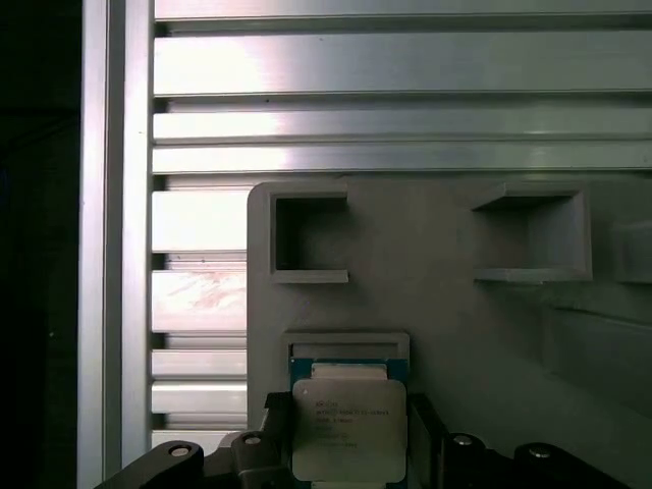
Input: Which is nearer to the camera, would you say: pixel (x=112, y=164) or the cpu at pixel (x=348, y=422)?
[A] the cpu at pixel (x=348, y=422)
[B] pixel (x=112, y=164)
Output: [A] the cpu at pixel (x=348, y=422)
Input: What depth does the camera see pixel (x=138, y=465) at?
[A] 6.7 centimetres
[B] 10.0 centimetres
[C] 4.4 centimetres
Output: [B] 10.0 centimetres
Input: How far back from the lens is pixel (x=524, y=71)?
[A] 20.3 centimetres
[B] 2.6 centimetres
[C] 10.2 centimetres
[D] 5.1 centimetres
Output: [A] 20.3 centimetres
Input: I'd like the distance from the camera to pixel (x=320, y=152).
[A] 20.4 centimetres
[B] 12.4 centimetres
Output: [A] 20.4 centimetres
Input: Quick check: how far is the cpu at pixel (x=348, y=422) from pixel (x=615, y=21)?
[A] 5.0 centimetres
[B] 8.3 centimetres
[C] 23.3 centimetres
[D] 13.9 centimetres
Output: [C] 23.3 centimetres
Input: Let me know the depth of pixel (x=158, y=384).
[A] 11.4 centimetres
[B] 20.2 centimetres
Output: [B] 20.2 centimetres
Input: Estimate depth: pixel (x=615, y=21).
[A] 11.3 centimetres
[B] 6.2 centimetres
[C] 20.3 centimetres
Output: [C] 20.3 centimetres
